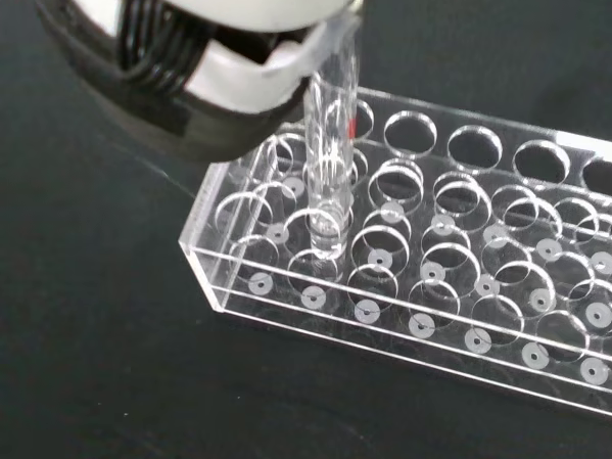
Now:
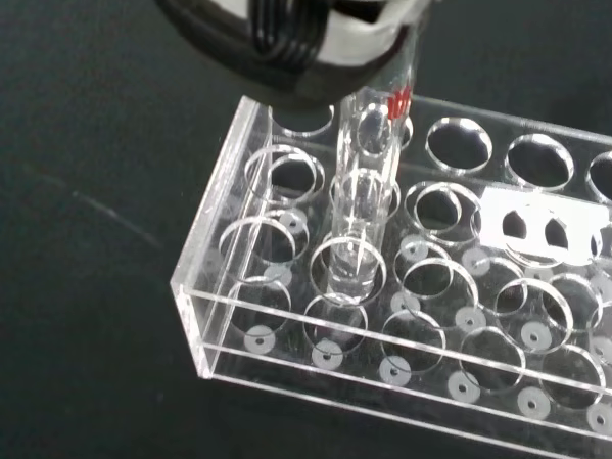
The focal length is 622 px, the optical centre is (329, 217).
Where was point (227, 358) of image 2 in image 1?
[234, 297]
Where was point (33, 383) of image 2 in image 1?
[89, 311]
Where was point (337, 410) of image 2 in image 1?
[320, 340]
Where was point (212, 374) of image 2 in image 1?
[223, 309]
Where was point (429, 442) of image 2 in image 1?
[391, 366]
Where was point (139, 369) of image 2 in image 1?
[169, 303]
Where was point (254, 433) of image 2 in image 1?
[255, 354]
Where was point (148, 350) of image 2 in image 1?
[176, 289]
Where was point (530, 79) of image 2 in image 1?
[507, 70]
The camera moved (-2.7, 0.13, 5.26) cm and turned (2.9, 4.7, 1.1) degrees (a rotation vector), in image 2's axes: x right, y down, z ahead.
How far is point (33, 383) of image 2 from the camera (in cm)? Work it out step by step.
In image 1: (89, 311)
Lens distortion: small
Without the rotation = (89, 311) rotated by (-2.9, -4.7, -1.1) degrees = (28, 353)
Shift in y = 353 − 383 = -30 px
Pixels from centre = 353 − 217 = 136 px
Depth = (focal length × move down − pixels from centre × move ahead) / shift = (622 × 0.13 − 136 × 5.26) / (-30) = (80.86 − 715.36) / (-30) = -634.5 / (-30) = 21.1 cm
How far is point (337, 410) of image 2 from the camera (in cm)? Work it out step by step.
In image 1: (320, 340)
Lens distortion: small
Without the rotation = (320, 340) rotated by (-2.9, -4.7, -1.1) degrees = (271, 374)
Shift in x = 271 − 337 = -66 px
Pixels from centre = 271 − 329 = -58 px
Depth = (focal length × move right − pixels from centre × move ahead) / shift = (622 × (-2.7) − (-58) × 5.26) / (-66) = (-1679.4 − (-305.08)) / (-66) = -1374.32 / (-66) = 20.8 cm
